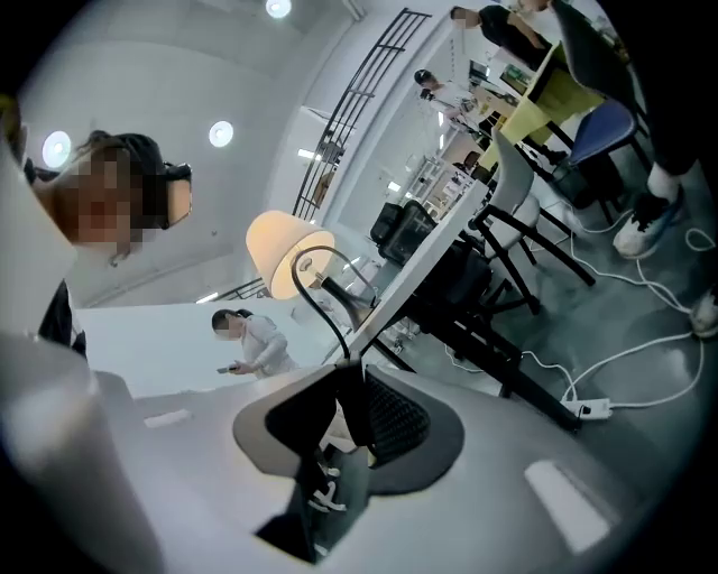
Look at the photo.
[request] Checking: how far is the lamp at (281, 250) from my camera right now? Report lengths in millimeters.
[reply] 314 millimeters.
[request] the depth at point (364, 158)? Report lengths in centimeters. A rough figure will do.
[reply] 262 centimeters or so.
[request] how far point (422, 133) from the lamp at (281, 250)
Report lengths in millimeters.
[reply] About 4904 millimeters apart.
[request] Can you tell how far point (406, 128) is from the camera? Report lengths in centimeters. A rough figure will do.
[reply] The camera is 263 centimeters from point (406, 128).
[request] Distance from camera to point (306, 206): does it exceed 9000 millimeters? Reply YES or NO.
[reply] NO.
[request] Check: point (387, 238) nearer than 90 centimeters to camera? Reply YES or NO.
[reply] NO.
